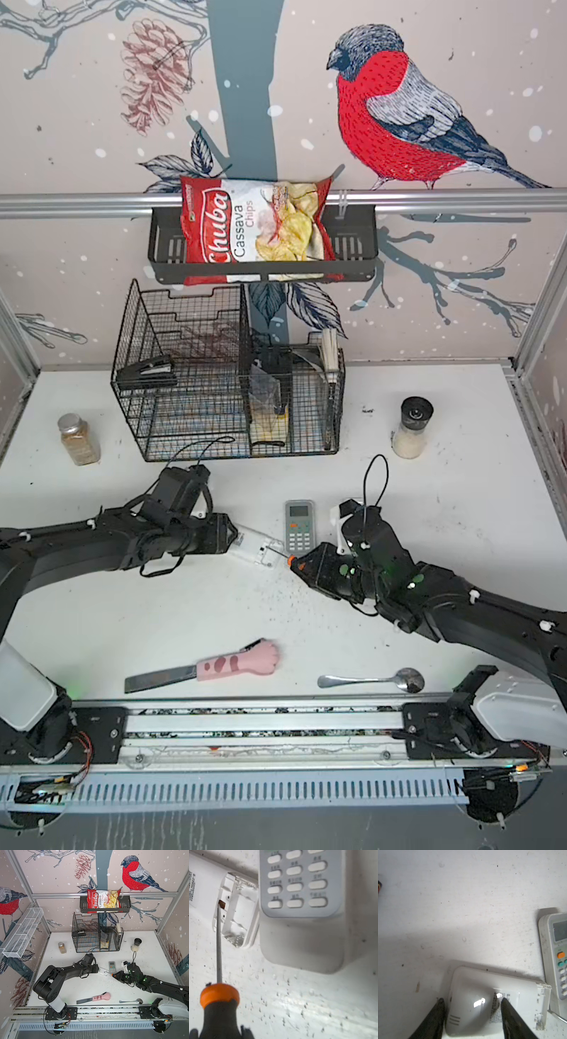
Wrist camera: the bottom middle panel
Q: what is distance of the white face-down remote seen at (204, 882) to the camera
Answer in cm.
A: 16.8 cm
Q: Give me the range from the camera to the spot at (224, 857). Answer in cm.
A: 17.3 cm
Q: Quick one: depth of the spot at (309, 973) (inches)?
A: 5.8 in
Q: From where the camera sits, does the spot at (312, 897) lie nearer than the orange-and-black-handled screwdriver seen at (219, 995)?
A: no
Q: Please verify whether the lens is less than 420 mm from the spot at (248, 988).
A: yes
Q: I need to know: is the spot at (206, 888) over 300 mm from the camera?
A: no
